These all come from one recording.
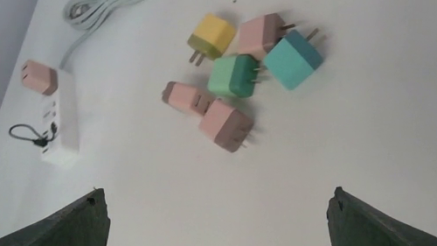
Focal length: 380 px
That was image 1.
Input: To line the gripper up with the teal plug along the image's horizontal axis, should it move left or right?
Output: right
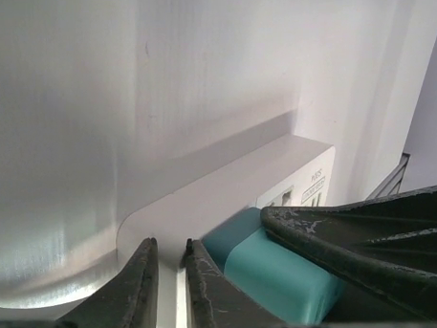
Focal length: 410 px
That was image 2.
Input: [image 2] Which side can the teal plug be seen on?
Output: right
